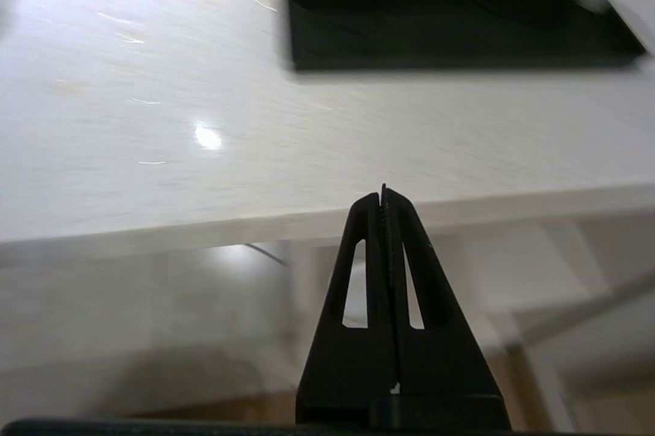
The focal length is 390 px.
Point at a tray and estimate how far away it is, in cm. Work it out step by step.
Location: (462, 42)
Edge pixels: (290, 36), (635, 36)
Span in pixels = 635 - 290 = 345 px
True span: about 35.5 cm
Distance = focal length * true span / span in pixels = 390 * 35.5 / 345 = 40.1 cm
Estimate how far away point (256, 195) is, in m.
0.276
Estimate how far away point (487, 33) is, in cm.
38.7
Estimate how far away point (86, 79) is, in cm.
31.4
